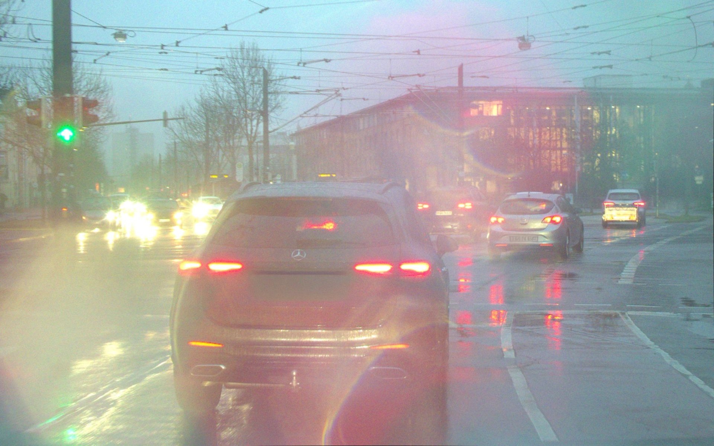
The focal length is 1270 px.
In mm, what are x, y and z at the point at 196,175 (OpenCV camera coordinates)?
(-955, -261, 7703)

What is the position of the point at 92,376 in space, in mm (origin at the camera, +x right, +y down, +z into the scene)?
(-1556, 931, 7556)

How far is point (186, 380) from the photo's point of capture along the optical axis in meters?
7.69

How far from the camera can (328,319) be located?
767 centimetres

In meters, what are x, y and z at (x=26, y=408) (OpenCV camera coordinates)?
(-2.32, 1.34, 9.00)

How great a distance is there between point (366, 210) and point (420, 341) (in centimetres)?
85

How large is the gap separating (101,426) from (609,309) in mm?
11302

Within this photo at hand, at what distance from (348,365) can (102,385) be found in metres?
1.50

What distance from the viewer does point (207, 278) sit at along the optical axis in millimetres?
7744

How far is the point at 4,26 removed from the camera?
5193 centimetres

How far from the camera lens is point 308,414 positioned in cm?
762

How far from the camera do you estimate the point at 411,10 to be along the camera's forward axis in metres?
7.50

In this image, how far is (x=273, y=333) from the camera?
300 inches

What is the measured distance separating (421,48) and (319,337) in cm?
183

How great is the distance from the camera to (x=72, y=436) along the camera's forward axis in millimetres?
7659

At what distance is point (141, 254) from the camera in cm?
769

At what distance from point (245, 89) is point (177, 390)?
1.85 m

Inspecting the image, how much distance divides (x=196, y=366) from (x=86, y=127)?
15287 mm
